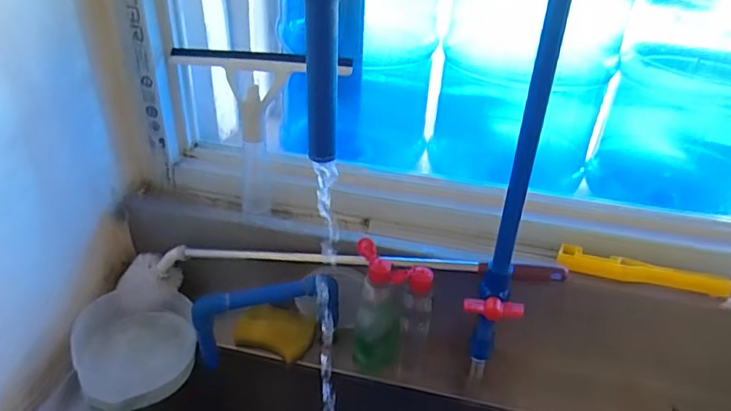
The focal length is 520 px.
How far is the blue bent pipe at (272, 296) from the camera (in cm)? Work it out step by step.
Endpoints: (197, 334), (338, 302)
True size: about 18.6 cm
Size in pixels = sqrt((338 - 197)^2 + (334 - 302)^2) = 145 px
Distance from the camera = focal length * true size / size in pixels = 520 * 18.6 / 145 = 66.7 cm
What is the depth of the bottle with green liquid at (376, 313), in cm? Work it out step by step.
Endpoints: (372, 240), (367, 372)
True size: about 17.0 cm
Size in pixels = sqrt((372 - 367)^2 + (372 - 240)^2) = 132 px
Distance from the camera = focal length * true size / size in pixels = 520 * 17.0 / 132 = 67.0 cm
